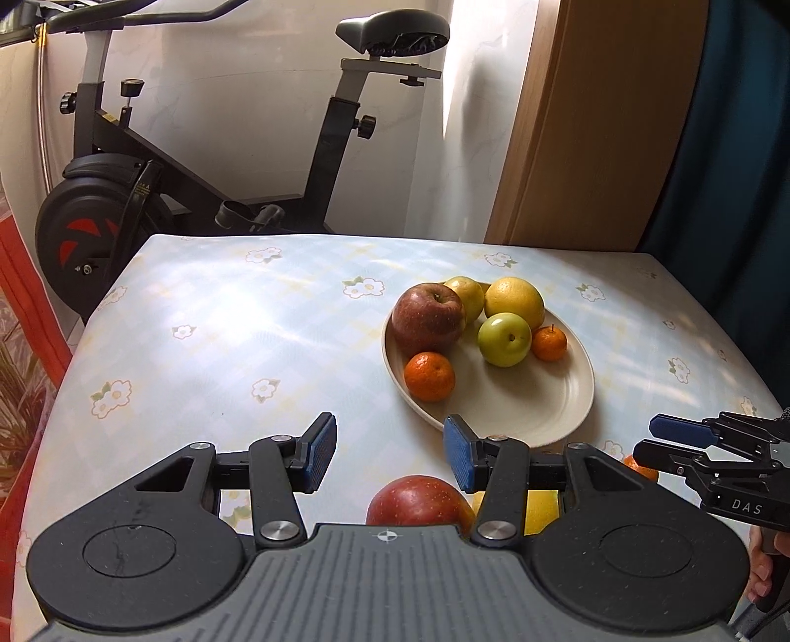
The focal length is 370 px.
### Please provide the camera-relative position of the red apple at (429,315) as an (x, y, z) triple in m, using the convention x right, y up, z backward.
0.031, 0.015, -0.283

### With the camera at the origin and axes x right, y up, z backward, what are the coordinates of the tangerine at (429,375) in m?
0.030, -0.030, -0.271

